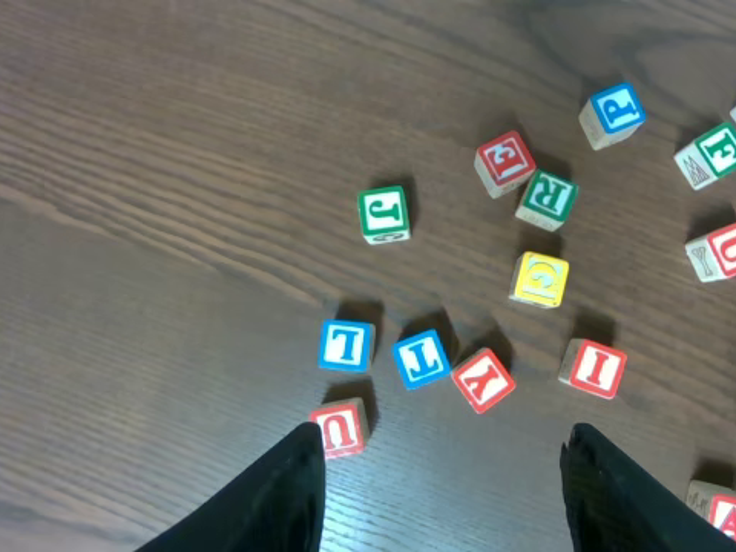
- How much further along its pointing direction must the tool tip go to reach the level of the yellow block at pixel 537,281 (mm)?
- Approx. 215 mm.
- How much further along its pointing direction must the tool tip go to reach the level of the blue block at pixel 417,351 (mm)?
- Approx. 191 mm.
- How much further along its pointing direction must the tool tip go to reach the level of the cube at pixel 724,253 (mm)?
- Approx. 227 mm.
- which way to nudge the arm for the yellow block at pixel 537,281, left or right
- Confirmed: right.
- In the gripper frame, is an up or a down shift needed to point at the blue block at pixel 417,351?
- To aim directly at the blue block at pixel 417,351, the end effector must shift, in its own frame, down.
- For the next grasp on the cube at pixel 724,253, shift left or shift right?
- Right, I think.
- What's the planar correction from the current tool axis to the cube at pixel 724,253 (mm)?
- The alignment correction needed for the cube at pixel 724,253 in gripper coordinates is 186 mm right and 56 mm down.
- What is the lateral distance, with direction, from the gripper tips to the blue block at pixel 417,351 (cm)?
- Roughly 1.4 cm left for the blue block at pixel 417,351.
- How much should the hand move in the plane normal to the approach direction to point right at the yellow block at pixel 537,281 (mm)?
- The in-plane displacement from the gripper axis to the yellow block at pixel 537,281 amounts to 62 mm right and 71 mm down.
